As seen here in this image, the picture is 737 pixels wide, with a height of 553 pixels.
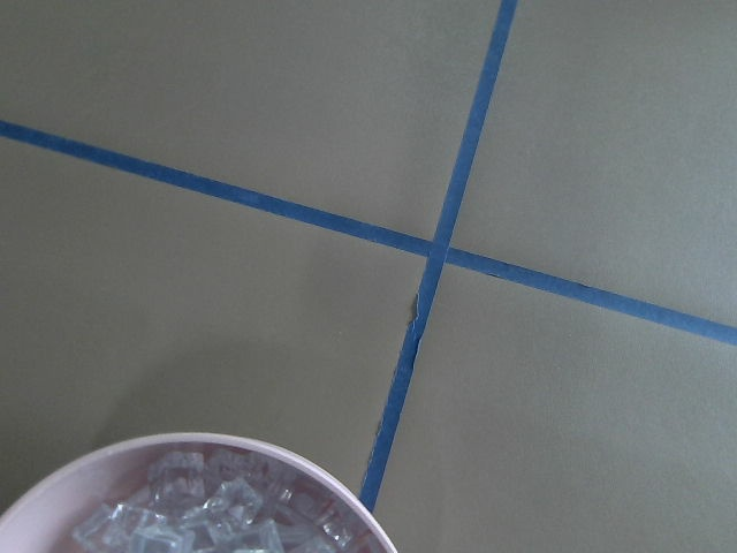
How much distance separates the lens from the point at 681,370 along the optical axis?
0.317 m

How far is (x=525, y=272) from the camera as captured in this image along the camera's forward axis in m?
0.324

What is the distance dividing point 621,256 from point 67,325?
1.113 ft

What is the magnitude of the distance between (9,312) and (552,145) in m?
0.350

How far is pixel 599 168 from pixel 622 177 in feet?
0.050

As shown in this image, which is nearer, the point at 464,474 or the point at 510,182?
the point at 464,474

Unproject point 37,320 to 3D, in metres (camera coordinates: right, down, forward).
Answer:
(-0.202, 0.028, 0.323)

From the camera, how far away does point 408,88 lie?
33.9 centimetres

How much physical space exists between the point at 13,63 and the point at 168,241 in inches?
6.26

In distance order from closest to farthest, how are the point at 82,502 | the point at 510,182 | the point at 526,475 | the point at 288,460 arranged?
the point at 288,460
the point at 82,502
the point at 526,475
the point at 510,182

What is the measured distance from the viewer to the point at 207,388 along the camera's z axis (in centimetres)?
31.7

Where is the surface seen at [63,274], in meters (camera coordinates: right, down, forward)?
(-0.188, 0.000, 0.326)

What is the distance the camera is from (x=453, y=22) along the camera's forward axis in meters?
0.344

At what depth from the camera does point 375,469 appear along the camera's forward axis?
0.311 m

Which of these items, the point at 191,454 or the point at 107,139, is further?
the point at 107,139

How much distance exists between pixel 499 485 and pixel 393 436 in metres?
0.067

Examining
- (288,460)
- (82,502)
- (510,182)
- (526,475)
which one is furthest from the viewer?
(510,182)

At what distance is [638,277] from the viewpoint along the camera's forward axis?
1.061 ft

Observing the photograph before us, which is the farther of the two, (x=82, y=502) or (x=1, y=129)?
(x=1, y=129)

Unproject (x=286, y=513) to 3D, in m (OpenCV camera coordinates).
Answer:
(-0.039, 0.112, 0.249)

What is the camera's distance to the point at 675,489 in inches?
12.16

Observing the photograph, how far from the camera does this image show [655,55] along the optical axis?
34.0 centimetres

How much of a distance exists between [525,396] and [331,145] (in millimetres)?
194
